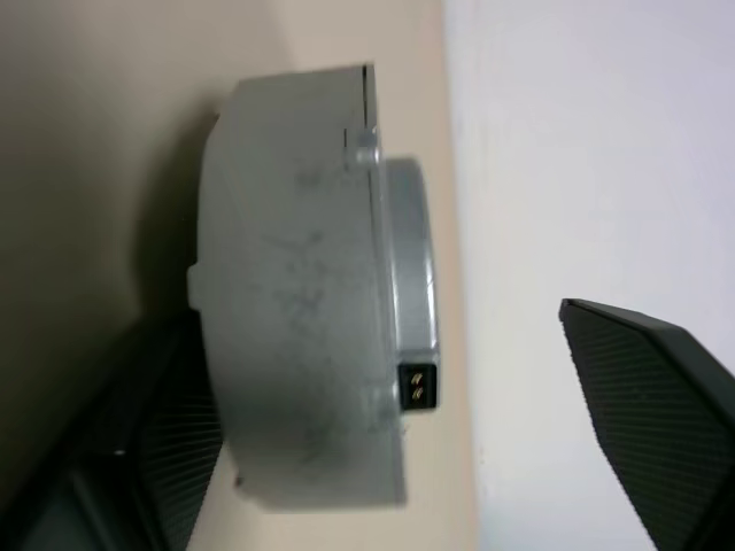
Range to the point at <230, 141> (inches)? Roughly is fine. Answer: 3
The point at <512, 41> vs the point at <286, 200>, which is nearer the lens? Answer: point at <286, 200>
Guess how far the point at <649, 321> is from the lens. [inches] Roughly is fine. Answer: 3
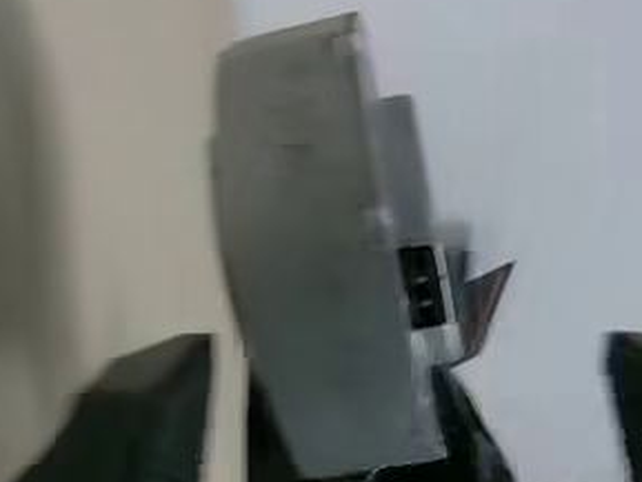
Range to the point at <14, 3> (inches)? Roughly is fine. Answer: 9
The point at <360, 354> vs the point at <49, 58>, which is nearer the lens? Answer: point at <360, 354>
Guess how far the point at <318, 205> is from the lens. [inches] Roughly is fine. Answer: 5
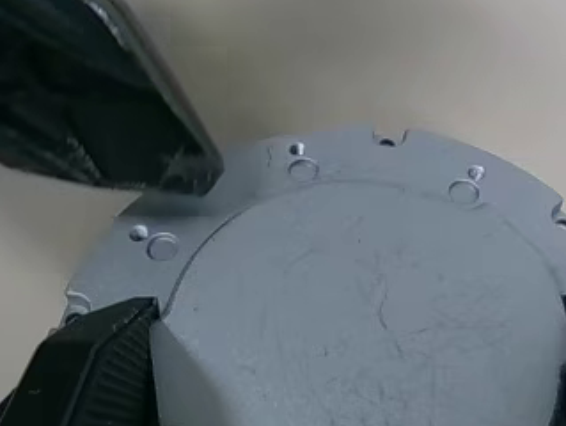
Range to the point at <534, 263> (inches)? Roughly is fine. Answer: 4
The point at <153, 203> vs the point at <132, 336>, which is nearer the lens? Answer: point at <132, 336>
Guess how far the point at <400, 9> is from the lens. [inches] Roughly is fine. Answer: 7
